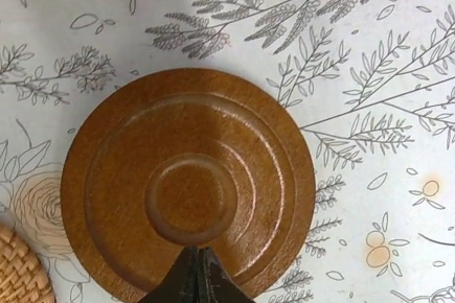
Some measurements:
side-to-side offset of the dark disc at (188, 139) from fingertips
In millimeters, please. 4mm to the left
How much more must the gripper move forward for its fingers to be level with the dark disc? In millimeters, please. 50mm
